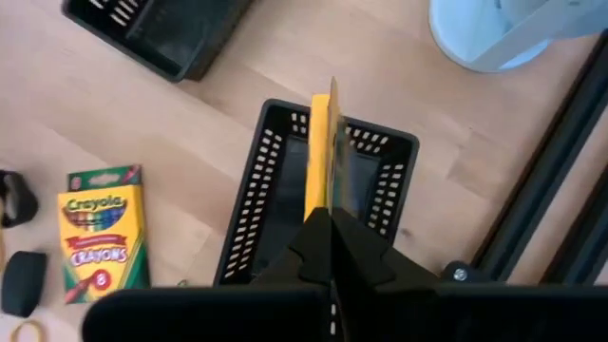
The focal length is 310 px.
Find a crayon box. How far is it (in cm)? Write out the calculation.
Position in the image: (100, 207)
Opposite edges: (61, 237), (143, 231)
Span in pixels = sqrt((143 - 61)^2 + (237 - 231)^2) = 82 px
Real span ≈ 7.4 cm
Distance = focal length * real span / span in pixels = 310 * 7.4 / 82 = 28.0 cm
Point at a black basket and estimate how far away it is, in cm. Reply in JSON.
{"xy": [172, 33], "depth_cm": 28.4}
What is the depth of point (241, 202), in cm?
21.7
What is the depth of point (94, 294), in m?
0.266
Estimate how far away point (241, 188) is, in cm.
21.6
